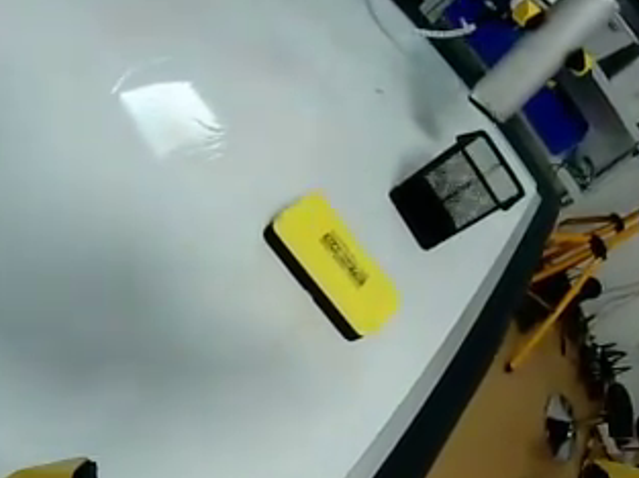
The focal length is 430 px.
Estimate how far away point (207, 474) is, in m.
0.22
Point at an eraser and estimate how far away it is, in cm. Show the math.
Position in the image: (337, 266)
Opposite edges: (286, 205), (381, 327)
Size in pixels = sqrt((381 - 286)**2 + (327 - 205)**2) = 155 px
Actual size ~ 11.3 cm
Distance = focal length * actual size / size in pixels = 430 * 11.3 / 155 = 31.3 cm
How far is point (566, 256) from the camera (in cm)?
179.4
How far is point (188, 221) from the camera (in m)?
0.28
